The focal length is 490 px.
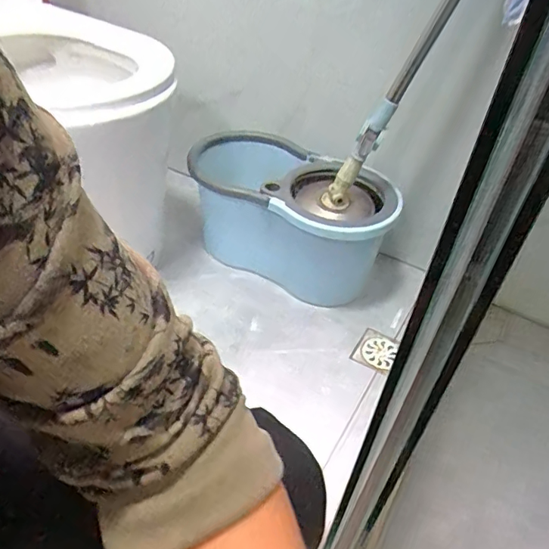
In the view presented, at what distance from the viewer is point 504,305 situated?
1094mm

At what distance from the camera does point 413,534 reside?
2.308 feet

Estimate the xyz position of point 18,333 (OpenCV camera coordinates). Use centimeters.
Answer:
(-9.4, 2.1, 18.1)

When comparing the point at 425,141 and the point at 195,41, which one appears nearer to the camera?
the point at 425,141

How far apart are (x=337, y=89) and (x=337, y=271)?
331 mm

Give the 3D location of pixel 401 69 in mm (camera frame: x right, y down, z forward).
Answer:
(190, -306, 739)

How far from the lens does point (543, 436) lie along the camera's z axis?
867mm

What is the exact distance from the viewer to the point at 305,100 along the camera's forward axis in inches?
39.96

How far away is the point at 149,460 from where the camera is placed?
233 mm

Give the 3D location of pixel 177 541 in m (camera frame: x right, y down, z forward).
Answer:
(-0.046, 0.127, 0.235)

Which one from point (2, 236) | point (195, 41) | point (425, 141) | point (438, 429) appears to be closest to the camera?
point (2, 236)

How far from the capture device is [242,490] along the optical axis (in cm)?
23.9

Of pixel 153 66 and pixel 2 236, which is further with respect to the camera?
pixel 153 66

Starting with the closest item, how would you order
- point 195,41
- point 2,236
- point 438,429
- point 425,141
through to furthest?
point 2,236, point 438,429, point 425,141, point 195,41

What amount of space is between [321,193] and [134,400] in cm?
77.9

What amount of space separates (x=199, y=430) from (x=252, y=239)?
30.87 inches

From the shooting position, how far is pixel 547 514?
0.753m

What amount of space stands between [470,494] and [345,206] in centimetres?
54.0

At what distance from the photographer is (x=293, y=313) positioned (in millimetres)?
1057

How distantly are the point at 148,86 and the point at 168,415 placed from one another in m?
0.781

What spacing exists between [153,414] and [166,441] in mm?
15

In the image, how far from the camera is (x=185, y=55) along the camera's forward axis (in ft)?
4.086

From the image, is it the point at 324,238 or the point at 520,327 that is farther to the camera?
the point at 520,327
